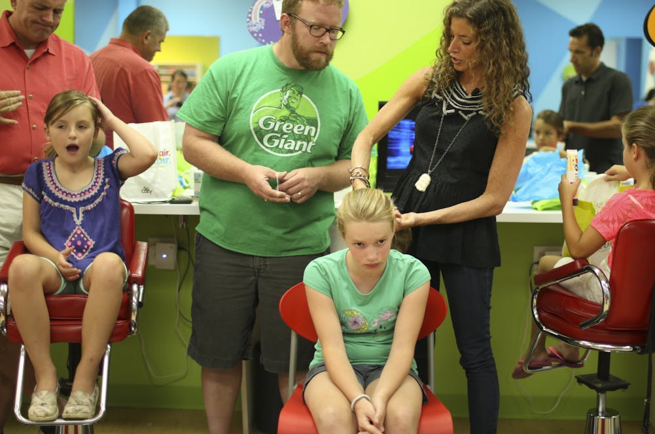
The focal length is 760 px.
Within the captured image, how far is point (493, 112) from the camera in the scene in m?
2.21

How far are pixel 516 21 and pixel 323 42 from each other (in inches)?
23.9

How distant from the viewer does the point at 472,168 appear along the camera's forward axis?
2309 mm

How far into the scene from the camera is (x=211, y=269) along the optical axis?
2588 millimetres

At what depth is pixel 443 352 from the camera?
133 inches

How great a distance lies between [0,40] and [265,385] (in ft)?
5.43

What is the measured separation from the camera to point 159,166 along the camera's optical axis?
3064 mm

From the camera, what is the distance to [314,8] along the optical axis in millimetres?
2349

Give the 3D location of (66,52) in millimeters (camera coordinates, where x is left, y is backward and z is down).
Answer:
(955, -2853, -605)

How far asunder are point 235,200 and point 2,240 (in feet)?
2.72

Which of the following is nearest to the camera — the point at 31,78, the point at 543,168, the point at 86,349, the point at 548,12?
the point at 86,349

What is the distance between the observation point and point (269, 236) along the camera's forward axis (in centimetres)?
254

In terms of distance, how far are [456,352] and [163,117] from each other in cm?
172

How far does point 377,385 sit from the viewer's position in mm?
1985

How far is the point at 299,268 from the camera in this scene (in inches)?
101

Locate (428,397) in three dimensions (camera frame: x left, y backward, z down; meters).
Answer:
(-0.28, -2.07, 0.49)

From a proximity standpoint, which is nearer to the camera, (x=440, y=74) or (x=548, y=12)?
(x=440, y=74)

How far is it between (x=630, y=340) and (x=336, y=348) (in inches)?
34.0

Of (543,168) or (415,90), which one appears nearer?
(415,90)

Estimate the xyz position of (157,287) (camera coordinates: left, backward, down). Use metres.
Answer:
(0.76, -3.49, 0.32)

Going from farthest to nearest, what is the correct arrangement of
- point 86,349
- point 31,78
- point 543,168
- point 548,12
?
1. point 548,12
2. point 543,168
3. point 31,78
4. point 86,349

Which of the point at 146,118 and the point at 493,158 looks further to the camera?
the point at 146,118

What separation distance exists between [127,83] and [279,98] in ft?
4.14
